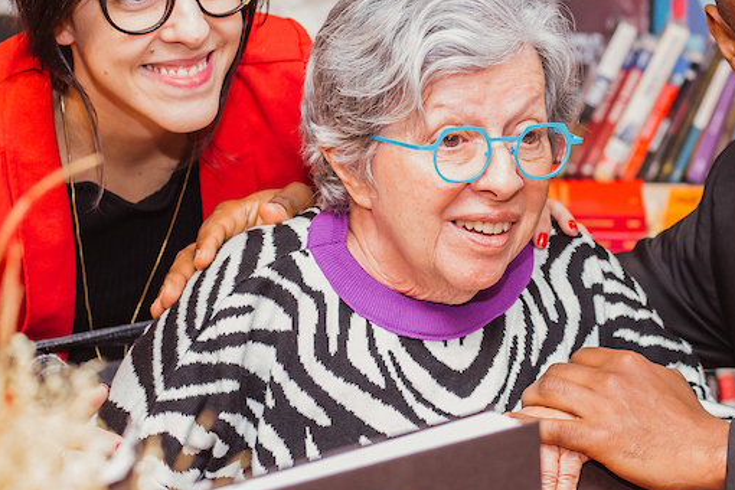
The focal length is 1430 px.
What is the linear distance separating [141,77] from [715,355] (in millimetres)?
872

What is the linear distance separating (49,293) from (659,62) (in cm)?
144

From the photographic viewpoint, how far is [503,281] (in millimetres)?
1717

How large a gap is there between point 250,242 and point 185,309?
0.11m

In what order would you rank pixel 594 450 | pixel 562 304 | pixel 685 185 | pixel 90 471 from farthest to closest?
pixel 685 185, pixel 562 304, pixel 594 450, pixel 90 471

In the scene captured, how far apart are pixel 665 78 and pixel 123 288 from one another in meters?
1.33

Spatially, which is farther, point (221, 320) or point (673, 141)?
point (673, 141)

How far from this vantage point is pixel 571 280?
1771mm

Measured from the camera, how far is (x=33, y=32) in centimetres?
193

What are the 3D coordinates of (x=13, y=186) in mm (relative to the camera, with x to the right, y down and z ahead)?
(-468, -79, 1976)

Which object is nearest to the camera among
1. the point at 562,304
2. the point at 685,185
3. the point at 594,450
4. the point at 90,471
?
the point at 90,471

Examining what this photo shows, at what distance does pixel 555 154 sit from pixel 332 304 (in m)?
0.31

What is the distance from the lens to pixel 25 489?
0.86 m

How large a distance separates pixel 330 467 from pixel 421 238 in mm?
628

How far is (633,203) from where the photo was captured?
277cm

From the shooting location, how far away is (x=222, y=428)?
164 centimetres

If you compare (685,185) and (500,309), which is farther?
(685,185)

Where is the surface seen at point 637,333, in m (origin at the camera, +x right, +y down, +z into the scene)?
(0.33, 0.11, 1.74)

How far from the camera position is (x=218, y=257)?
173 cm

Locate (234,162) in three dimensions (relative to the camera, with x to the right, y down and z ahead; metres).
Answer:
(-0.20, -0.12, 2.17)

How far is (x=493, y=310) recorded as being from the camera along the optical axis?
1.69m

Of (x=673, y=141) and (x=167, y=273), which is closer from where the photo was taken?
(x=167, y=273)

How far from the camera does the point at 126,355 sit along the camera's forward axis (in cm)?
180
